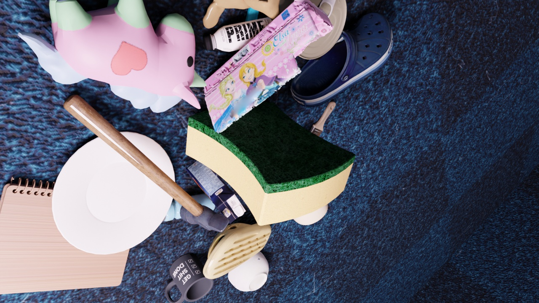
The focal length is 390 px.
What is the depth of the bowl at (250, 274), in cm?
102.9
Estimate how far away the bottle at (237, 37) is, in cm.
62.9
